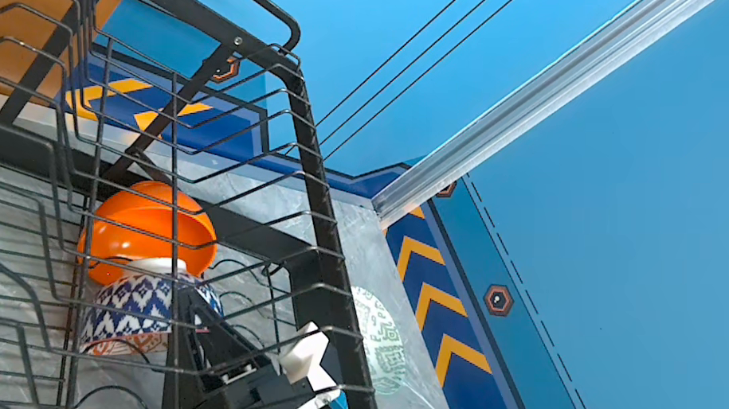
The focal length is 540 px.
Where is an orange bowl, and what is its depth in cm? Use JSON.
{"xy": [131, 228], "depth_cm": 41.8}
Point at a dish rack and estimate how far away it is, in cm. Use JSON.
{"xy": [3, 185], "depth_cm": 43.9}
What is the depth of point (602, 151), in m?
0.757
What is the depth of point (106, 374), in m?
0.426
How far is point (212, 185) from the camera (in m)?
0.658
